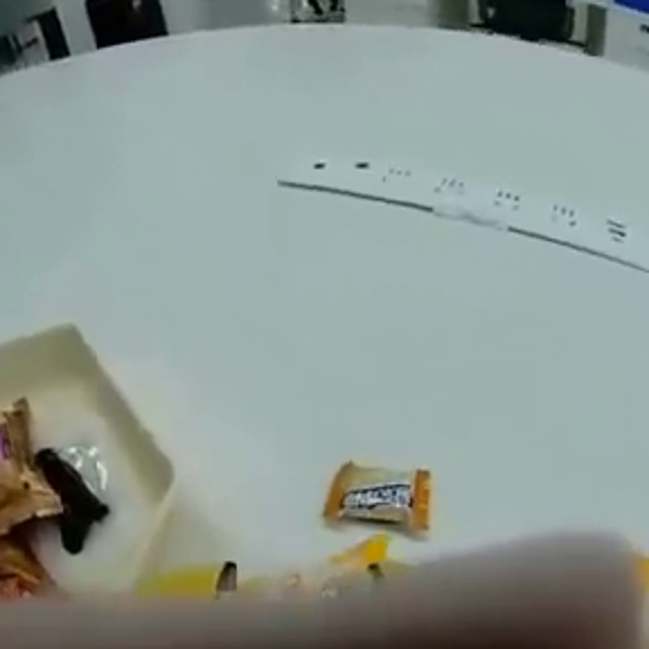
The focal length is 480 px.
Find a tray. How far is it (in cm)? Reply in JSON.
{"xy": [100, 395], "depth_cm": 21.0}
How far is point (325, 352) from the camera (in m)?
0.237
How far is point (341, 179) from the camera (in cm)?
34.4
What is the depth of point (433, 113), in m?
0.416
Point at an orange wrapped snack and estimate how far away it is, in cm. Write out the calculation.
Location: (379, 494)
Opposite edges: (327, 493), (432, 503)
Size in the image = √((432 − 327)² + (503 − 493)²) = 105 px
Real size ≈ 4.1 cm
Distance from the camera = focal length × real size ÷ size in the image = 480 × 4.1 ÷ 105 = 18.7 cm
